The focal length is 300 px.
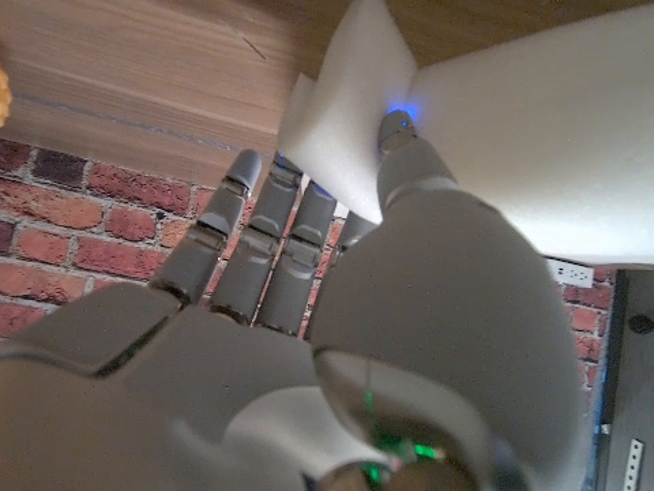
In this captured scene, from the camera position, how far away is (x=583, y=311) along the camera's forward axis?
0.897 meters

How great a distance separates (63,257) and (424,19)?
67.7 centimetres

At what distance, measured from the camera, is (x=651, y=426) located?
1.527 m

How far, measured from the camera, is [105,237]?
1.833ft

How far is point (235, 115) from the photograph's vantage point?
295mm

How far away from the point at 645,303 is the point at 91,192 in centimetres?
233.5

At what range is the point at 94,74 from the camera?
0.254m

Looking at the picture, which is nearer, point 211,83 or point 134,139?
point 211,83

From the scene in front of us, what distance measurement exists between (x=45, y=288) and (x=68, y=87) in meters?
0.423

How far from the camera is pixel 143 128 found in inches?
14.23

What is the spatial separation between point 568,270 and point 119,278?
3.293 ft

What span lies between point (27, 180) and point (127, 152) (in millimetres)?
241

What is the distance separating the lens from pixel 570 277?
2.549 ft

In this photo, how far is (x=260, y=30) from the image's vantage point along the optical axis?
7.24 inches

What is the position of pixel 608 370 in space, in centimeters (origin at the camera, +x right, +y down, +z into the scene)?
(147.8, 61.5, 173.2)

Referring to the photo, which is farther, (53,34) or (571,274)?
(571,274)

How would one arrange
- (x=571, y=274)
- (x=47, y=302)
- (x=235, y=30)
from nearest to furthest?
(x=235, y=30)
(x=47, y=302)
(x=571, y=274)

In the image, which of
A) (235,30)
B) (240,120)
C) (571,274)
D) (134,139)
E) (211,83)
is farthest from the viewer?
(571,274)

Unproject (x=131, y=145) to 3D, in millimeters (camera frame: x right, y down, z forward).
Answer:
(-294, -139, 433)

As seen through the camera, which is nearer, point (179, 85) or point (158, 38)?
point (158, 38)

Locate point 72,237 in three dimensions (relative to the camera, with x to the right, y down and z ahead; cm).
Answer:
(-49.0, -1.3, 54.0)

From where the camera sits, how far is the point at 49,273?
0.526 metres

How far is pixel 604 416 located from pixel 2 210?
252.6 cm
